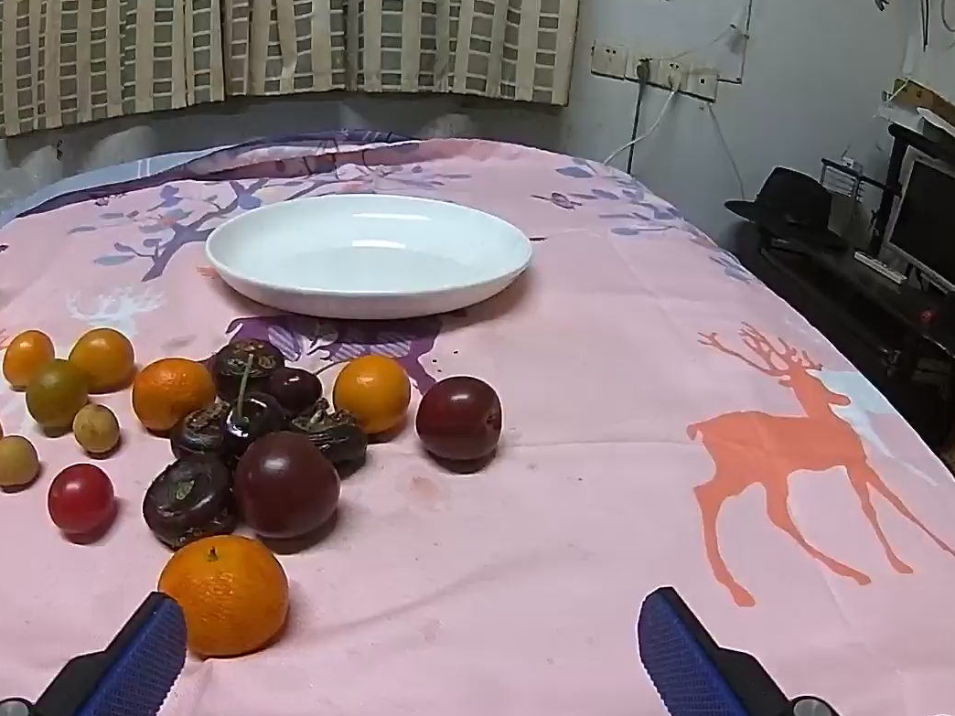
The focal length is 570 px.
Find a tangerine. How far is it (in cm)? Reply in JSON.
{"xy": [230, 588], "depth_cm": 16.3}
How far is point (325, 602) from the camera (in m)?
0.194
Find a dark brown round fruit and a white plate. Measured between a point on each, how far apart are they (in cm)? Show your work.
Dark brown round fruit: pixel (286, 485), depth ≈ 20.2 cm
White plate: pixel (332, 253), depth ≈ 46.2 cm
Difference in the image plane ≈ 17.7 cm
Depth difference = 46.2 - 20.2 = 26.0 cm
Total distance = √(difference in the image plane² + depth difference²) = √(17.7² + 26.0²) = 31.5 cm
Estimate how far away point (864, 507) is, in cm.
23.1
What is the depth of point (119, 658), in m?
0.080
